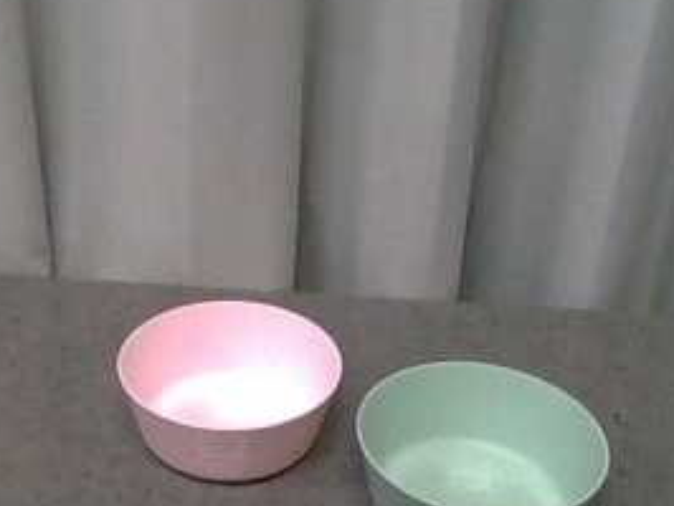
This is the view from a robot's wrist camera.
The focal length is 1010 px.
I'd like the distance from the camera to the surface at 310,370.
About 56.6 centimetres
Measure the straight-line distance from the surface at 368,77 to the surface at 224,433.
About 26.3 centimetres
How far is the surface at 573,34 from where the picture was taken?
About 65.0 centimetres
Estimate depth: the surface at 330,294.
About 71.8 centimetres
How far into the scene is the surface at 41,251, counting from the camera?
About 69.3 centimetres
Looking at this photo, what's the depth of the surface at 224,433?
About 48.8 centimetres
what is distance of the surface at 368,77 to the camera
About 64.4 centimetres
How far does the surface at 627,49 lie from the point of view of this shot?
About 63.2 centimetres
